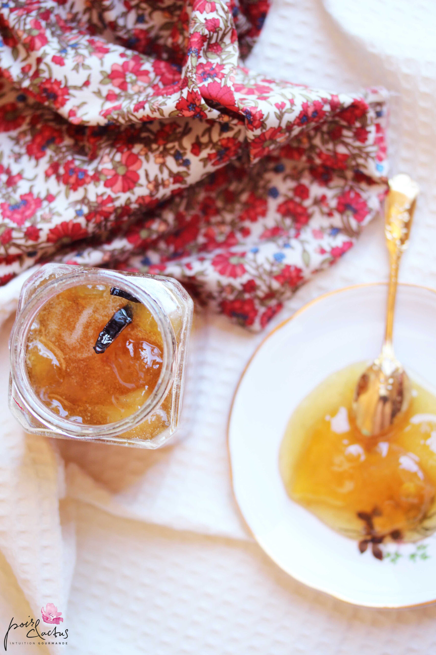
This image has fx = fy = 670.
Camera distance of the glass jar near (171, 358) in centimetres?
Depth: 27.5 cm.
The open glass jar near (99, 355): less than 60 cm from camera?
yes
The golden spoon near (386, 369) and the jar rim near (21, 352): which is further from the camera?
Looks like the golden spoon.
Please give distance of the golden spoon near (386, 369) from the glass jar near (171, 358). Give it in centimetres.
Around 12.7 cm, point to point.
